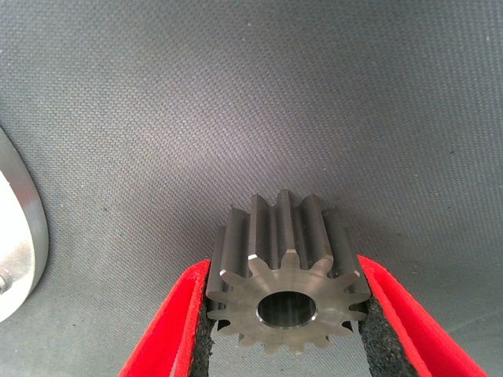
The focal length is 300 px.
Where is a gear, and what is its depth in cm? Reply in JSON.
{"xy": [287, 280], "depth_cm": 7.4}
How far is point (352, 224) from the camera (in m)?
0.09
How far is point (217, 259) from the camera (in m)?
0.09
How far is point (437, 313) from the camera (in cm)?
11.4
